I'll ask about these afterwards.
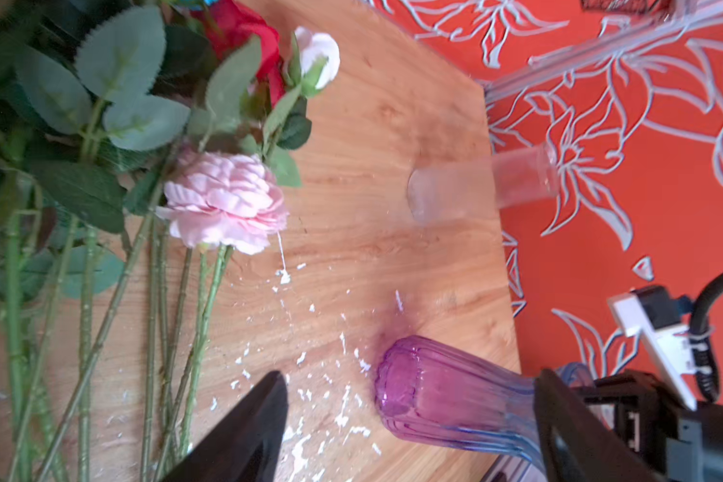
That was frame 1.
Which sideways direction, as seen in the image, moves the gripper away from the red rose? Right.
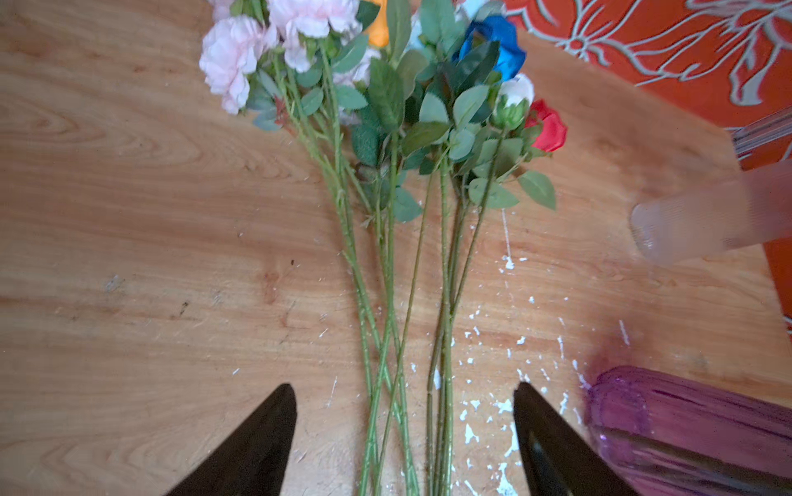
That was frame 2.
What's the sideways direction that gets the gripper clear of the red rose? Left.
